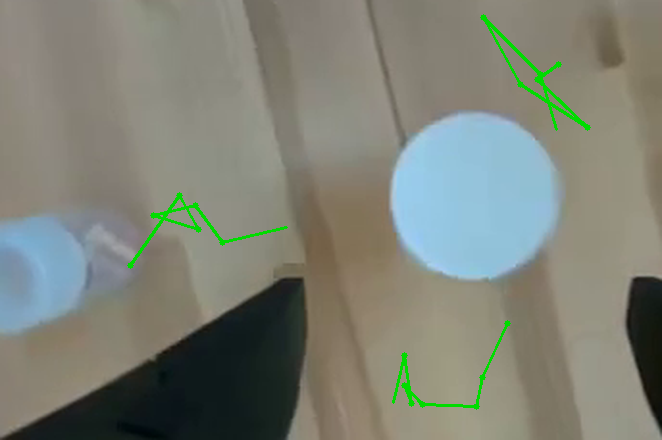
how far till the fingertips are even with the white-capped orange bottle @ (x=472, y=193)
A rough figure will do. 6 centimetres
